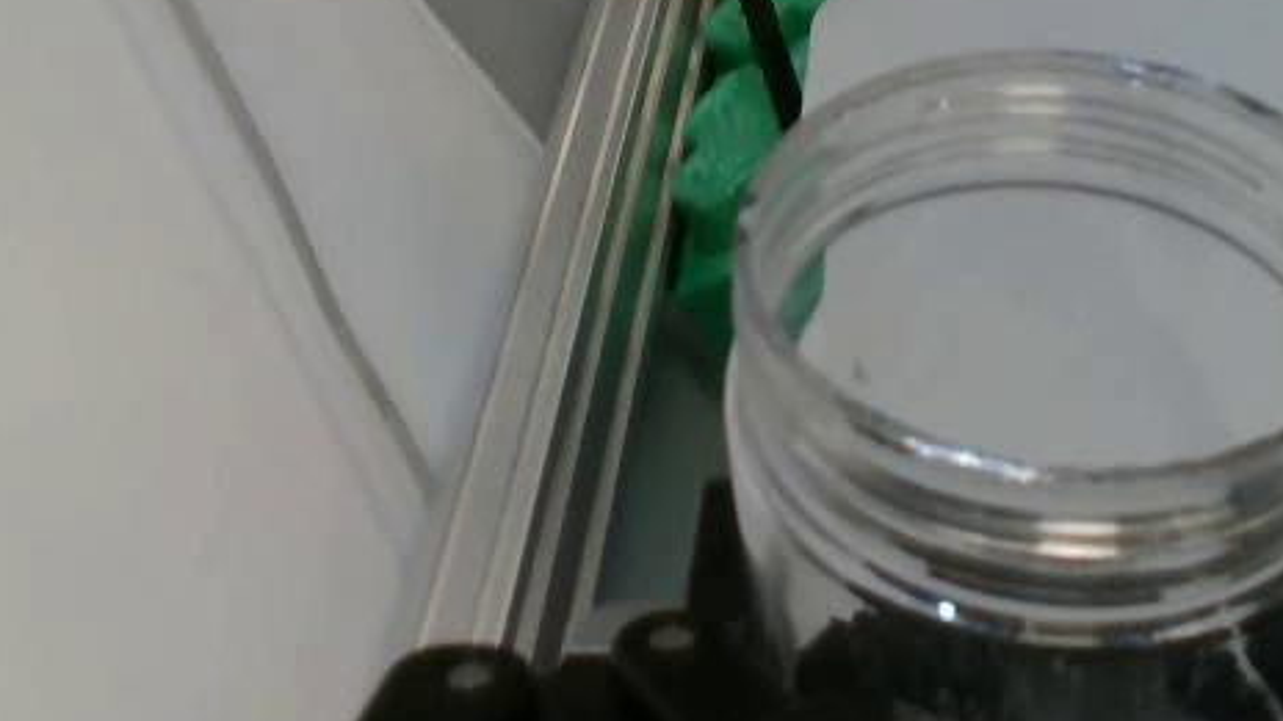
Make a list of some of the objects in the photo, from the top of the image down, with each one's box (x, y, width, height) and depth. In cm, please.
- green plastic bag: [672, 41, 135, 186]; 90.3 cm
- green plastic bag: [683, 218, 53, 39]; 89.5 cm
- green plastic bag: [672, 249, 61, 105]; 88.7 cm

